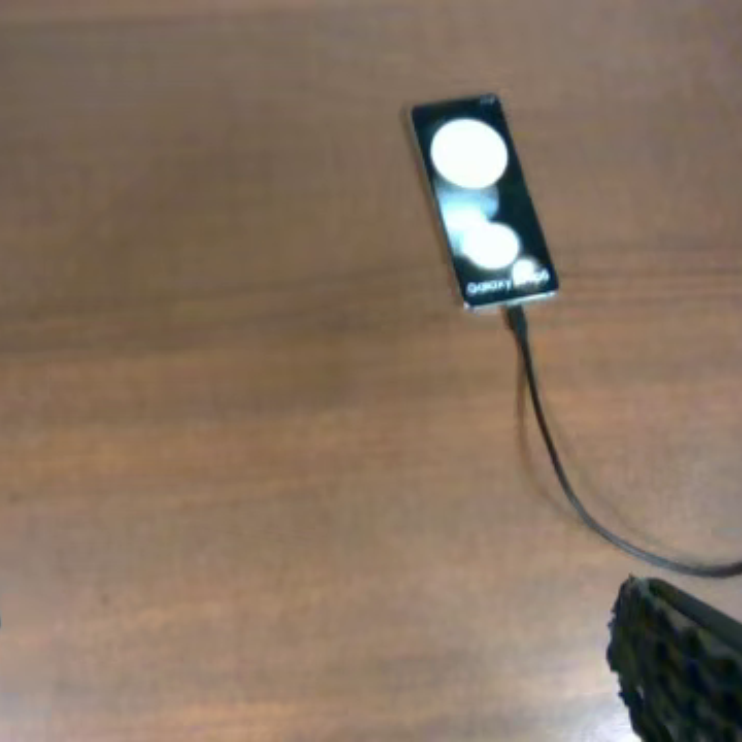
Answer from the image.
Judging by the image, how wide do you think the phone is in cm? Roughly 7.1 centimetres.
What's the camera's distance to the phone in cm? Roughly 47.0 centimetres.
